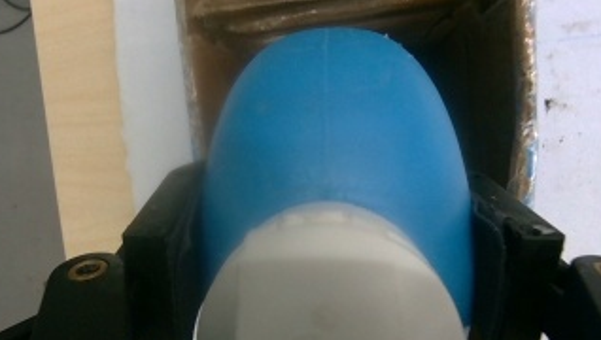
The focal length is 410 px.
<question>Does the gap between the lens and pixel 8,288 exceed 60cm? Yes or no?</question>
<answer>Yes</answer>
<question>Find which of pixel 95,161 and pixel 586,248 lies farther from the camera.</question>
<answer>Pixel 95,161</answer>
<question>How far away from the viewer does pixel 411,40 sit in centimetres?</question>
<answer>About 18.9cm</answer>
